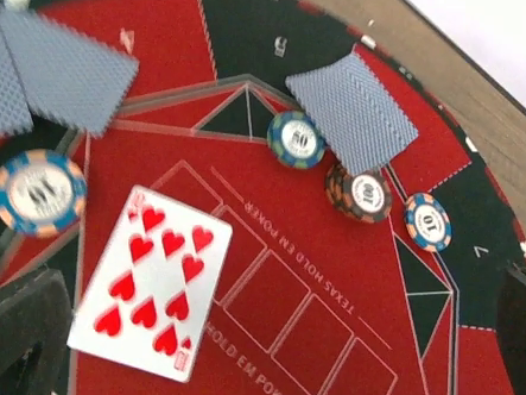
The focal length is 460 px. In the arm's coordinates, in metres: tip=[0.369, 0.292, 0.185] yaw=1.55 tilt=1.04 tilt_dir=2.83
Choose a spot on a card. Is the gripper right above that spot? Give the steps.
Card: pixel (141, 313)
Where the gripper would land: (135, 355)
Gap right in the image ≈ 0.000 m
Gap up in the image ≈ 0.019 m
Image right, in the arm's axes = (cos(yaw), sin(yaw)) = (cos(1.55), sin(1.55)) = (0.021, 1.000)
Image up, in the arm's axes = (-sin(yaw), cos(yaw)) = (-1.000, 0.021)
Move = gap right * image right + gap up * image up = 0.000 * (0.021, 1.000) + 0.019 * (-1.000, 0.021) = (-0.019, 0.000) m
Goal = tip + move = (0.369, 0.292) + (-0.019, 0.000) = (0.350, 0.292) m
Distance to move = sqrt((-0.019)^2 + 0.000^2) = 0.019 m
Lined up (within 0.02 m)? 0.019 < 0.02, so yes
